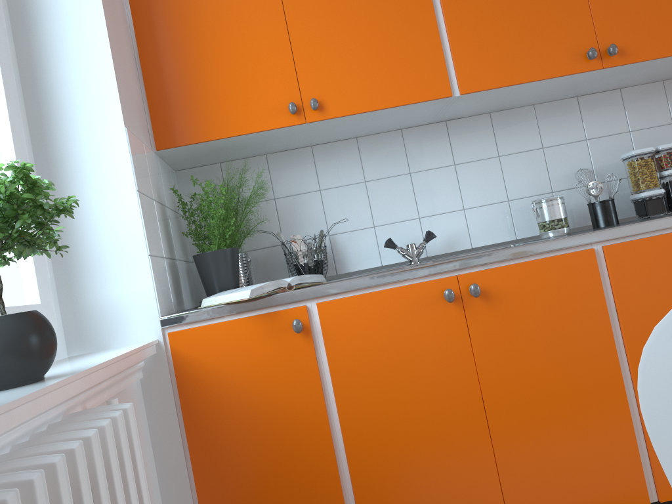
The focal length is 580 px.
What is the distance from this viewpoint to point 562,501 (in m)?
1.64

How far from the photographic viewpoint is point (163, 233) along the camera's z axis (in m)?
1.88

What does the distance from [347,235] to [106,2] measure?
1.18 m

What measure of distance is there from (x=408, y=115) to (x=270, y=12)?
24.3 inches

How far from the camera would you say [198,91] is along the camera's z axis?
199 centimetres

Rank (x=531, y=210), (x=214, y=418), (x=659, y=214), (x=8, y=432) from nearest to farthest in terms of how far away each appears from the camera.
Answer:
(x=8, y=432), (x=214, y=418), (x=659, y=214), (x=531, y=210)

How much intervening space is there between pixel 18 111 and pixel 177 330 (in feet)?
2.37

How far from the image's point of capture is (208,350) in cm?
163

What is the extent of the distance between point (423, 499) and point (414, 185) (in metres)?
1.21

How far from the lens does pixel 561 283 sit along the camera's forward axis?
1679 millimetres

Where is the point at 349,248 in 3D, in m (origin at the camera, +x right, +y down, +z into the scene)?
(0.12, 0.01, 2.34)

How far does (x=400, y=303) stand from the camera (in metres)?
1.66

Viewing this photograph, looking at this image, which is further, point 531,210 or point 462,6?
point 531,210

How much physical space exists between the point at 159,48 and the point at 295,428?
133 centimetres

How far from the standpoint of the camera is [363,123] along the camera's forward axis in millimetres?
2164

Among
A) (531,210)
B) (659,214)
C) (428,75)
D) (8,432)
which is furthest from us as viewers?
(531,210)

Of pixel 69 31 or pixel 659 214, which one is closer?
pixel 69 31

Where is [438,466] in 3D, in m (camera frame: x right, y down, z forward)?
(0.34, 0.62, 1.64)

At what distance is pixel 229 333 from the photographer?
1636mm

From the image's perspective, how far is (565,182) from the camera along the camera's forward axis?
2.39 meters

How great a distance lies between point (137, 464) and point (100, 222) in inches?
31.3

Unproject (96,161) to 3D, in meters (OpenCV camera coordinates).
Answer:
(-0.63, -0.24, 1.65)

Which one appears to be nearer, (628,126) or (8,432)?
(8,432)
